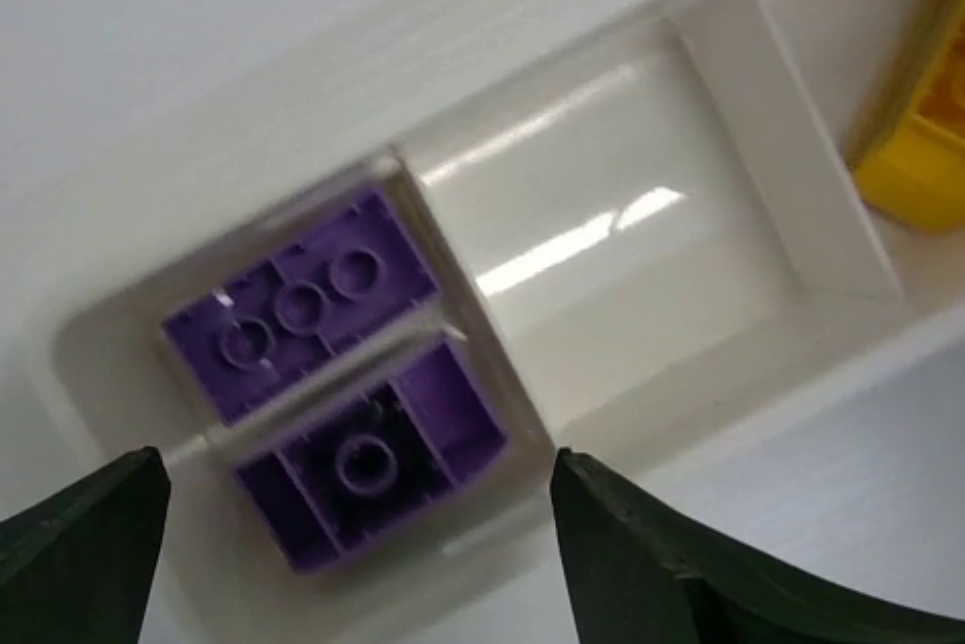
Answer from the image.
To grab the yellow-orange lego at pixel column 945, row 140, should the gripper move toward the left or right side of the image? Right.
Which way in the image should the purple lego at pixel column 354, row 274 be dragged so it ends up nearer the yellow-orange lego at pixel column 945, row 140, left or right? Right.
